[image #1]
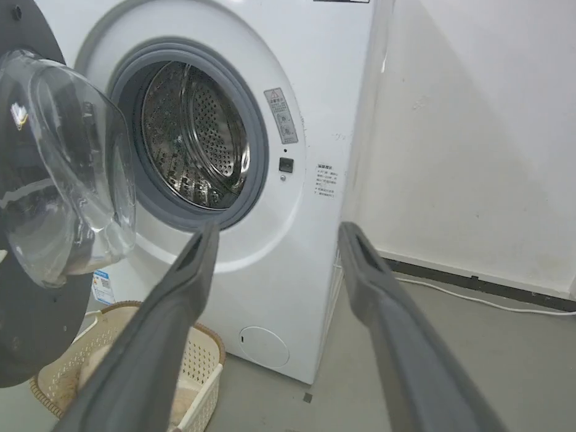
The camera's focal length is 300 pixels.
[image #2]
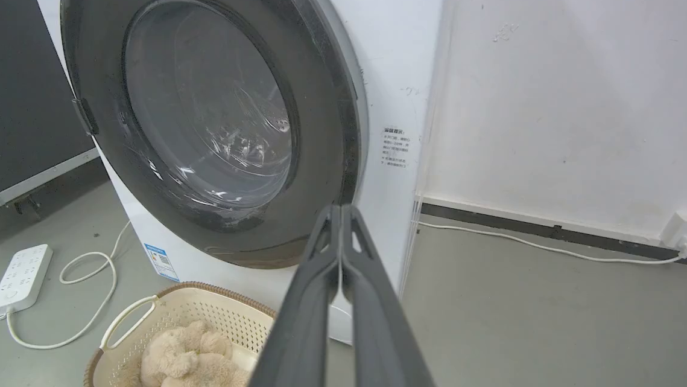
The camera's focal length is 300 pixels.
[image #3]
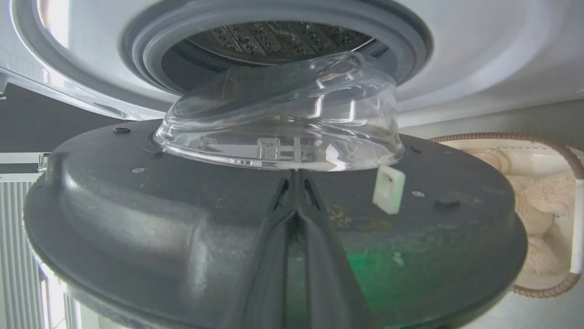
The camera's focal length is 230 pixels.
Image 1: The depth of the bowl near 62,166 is 304mm.
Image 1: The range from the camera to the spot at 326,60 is 376mm.
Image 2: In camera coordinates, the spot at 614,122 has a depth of 698mm.
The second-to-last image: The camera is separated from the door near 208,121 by 478mm.
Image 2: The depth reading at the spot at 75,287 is 746mm.
